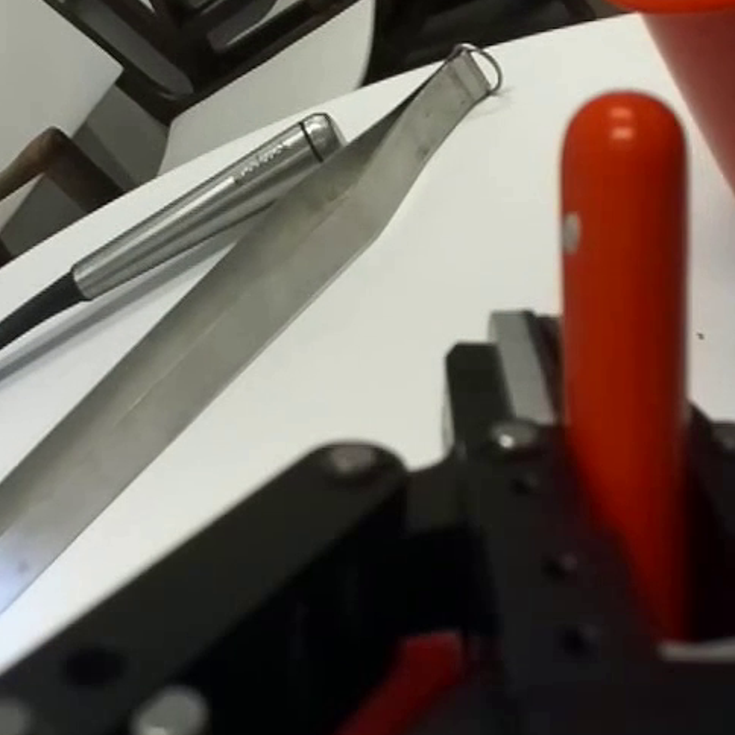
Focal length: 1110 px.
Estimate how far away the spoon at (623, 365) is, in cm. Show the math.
Real size: about 1.3 cm
Edge pixels: (564, 365), (685, 365)
Size in pixels = 685 - 564 = 121 px
Depth = focal length * real size / size in pixels = 1110 * 1.3 / 121 = 11.9 cm
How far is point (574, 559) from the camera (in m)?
0.098
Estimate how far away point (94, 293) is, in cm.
45.7
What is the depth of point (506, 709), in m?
0.087
